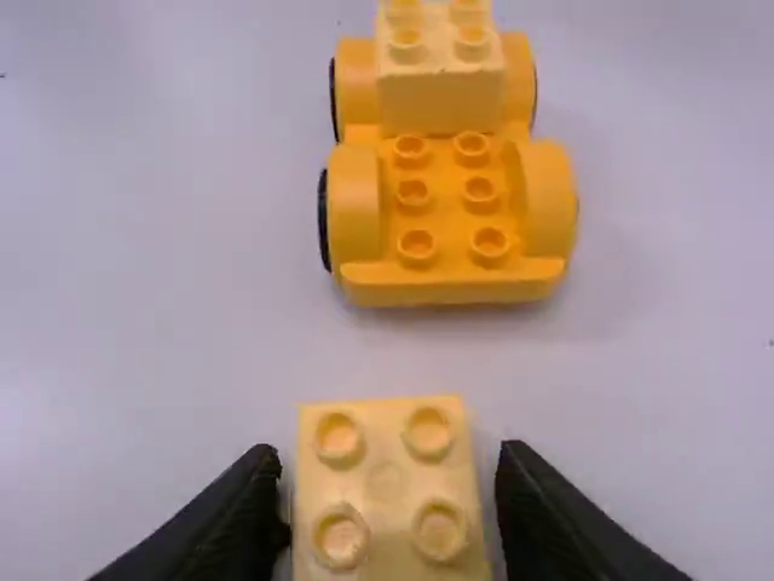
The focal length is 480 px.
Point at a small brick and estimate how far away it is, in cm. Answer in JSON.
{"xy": [387, 496], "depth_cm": 8.2}
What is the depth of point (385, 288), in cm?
10.6
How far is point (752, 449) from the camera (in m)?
0.102
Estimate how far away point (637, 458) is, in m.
0.102
